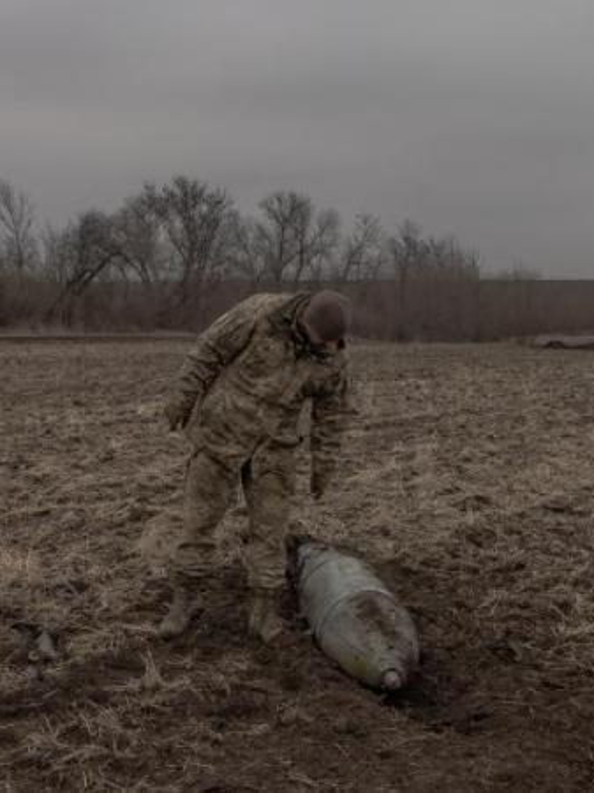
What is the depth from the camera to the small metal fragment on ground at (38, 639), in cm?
564.8
